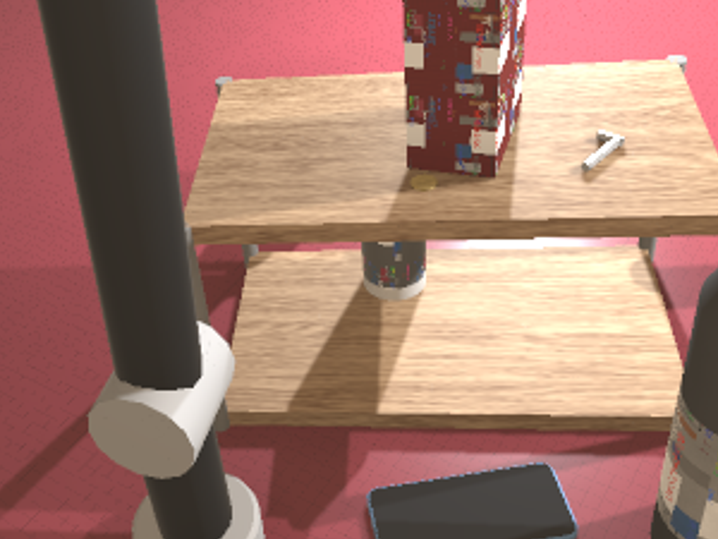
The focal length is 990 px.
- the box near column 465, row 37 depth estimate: 68.3 cm
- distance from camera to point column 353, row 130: 81.6 cm
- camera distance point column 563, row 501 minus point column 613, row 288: -17.3 cm
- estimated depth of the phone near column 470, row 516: 77.3 cm
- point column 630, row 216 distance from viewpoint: 70.5 cm
